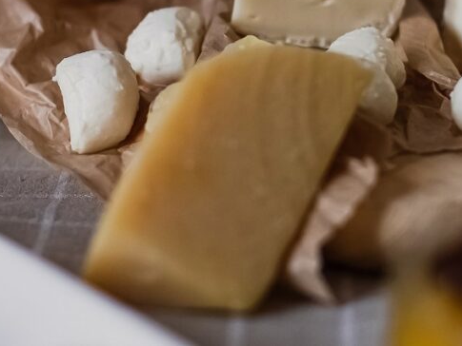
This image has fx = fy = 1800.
Question: How far away does the spot at column 38, row 70 sit from the point where this was shot?
a. 24 cm
b. 39 cm
c. 63 cm
Answer: c.

Question: Work out how far the aged yellow cheese wedge at column 225, row 177 is from the camera's viewpoint.
a. 51 cm
b. 115 cm
c. 34 cm
d. 77 cm
Answer: a.

Question: How far does the spot at column 160, row 180 lie from the point of view of this shot?
a. 14 cm
b. 51 cm
c. 7 cm
d. 26 cm
Answer: b.

Question: The spot at column 453, row 182 closer than 20 cm to the lens?
a. Yes
b. No
Answer: b.

Question: Where along the depth axis is the spot at column 263, row 251, counting from the camera?
a. 11 cm
b. 18 cm
c. 51 cm
d. 31 cm
Answer: c.

